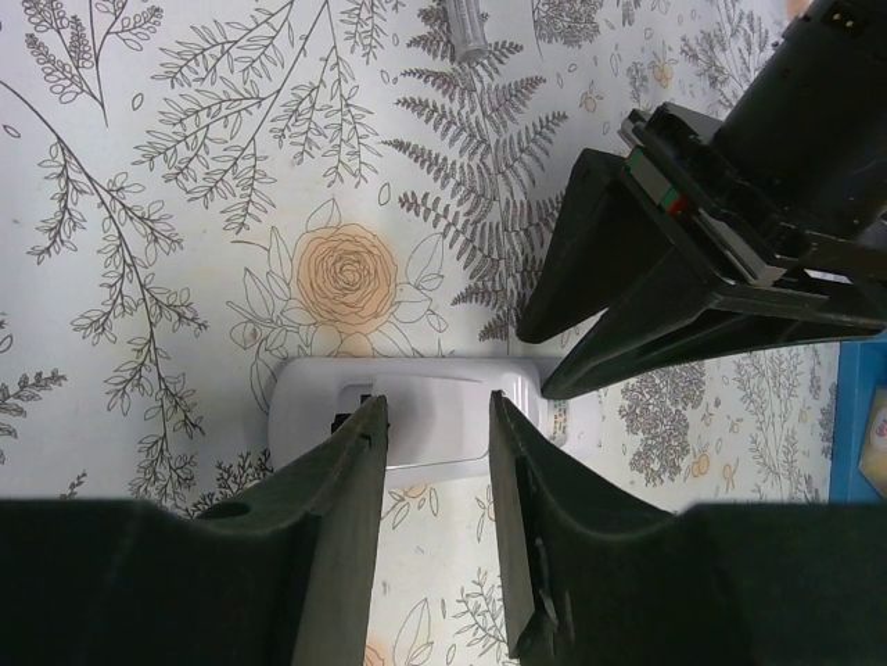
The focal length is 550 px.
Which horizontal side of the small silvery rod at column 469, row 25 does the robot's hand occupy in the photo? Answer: left
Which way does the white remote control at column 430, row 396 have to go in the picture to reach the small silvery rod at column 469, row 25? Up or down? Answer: up
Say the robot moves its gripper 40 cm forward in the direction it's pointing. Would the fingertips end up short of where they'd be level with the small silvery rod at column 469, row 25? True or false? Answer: false
